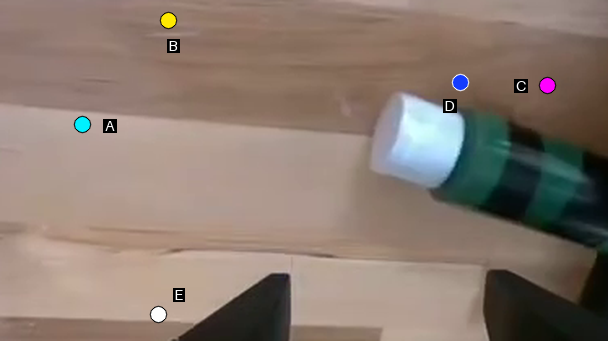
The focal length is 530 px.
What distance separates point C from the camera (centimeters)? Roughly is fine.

19

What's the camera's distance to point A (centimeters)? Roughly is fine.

19

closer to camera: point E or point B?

point B

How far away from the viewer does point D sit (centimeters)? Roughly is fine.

19

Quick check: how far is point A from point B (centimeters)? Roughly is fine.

5

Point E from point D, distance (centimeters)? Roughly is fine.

16

